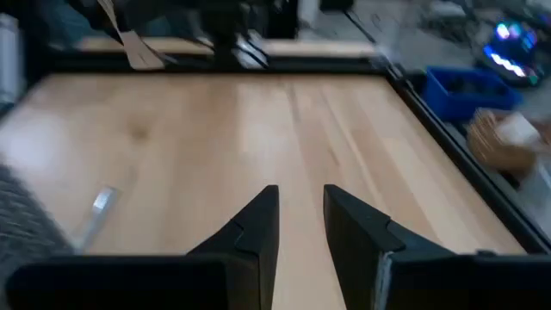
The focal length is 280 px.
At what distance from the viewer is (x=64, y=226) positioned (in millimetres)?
320

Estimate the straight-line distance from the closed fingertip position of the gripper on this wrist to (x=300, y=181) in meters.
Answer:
0.29

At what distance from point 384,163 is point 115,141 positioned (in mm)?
420

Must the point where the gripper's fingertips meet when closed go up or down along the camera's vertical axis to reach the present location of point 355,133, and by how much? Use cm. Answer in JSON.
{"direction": "up", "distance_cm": 5.4}

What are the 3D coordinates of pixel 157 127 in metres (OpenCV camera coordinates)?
(-0.195, -0.044, 0.465)

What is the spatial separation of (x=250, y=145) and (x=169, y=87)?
9.59 inches

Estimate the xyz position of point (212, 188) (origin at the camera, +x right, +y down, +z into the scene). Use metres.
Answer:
(-0.083, 0.047, 0.376)

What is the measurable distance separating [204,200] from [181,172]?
0.06m

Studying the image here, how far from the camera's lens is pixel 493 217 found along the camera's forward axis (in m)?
0.37

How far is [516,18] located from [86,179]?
11.279 feet

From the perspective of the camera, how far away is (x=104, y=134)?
442 millimetres

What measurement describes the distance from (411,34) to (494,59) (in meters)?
1.05

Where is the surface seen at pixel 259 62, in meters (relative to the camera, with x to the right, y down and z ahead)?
(-0.032, -0.202, 0.618)

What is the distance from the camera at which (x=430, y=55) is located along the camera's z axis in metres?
2.95

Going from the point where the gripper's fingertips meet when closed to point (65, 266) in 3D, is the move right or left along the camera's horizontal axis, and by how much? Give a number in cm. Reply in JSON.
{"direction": "left", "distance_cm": 3.6}

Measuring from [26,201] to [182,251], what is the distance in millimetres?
146

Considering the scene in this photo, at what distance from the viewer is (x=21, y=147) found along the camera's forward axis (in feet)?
1.34

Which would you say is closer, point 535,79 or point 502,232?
point 502,232

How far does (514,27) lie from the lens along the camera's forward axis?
249.4 centimetres

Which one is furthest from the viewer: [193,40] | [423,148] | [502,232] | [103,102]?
[193,40]

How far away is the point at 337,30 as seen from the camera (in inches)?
129.73

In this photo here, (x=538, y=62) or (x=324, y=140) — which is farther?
(x=538, y=62)

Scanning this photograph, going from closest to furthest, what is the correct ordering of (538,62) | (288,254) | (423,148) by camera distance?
(288,254) → (423,148) → (538,62)

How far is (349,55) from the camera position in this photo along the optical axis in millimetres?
681

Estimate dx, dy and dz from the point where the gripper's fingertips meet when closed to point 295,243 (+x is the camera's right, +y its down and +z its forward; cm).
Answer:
(1.5, 8.5, 21.3)

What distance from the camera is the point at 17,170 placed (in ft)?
1.23

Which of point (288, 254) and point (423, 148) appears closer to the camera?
point (288, 254)
